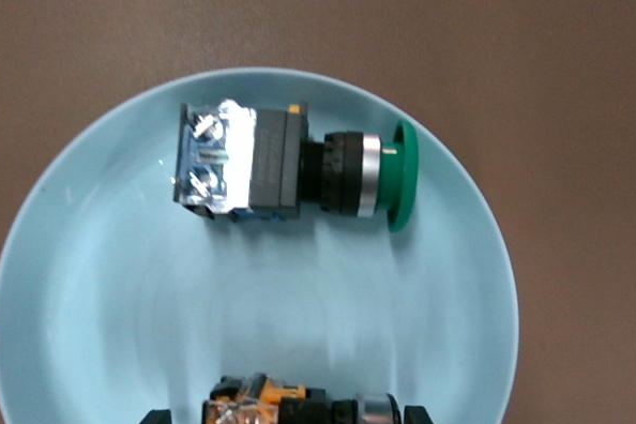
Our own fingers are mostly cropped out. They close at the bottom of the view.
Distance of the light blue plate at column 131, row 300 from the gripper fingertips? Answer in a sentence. Right now, the light blue plate at column 131, row 300 is 7.7 cm from the gripper tips.
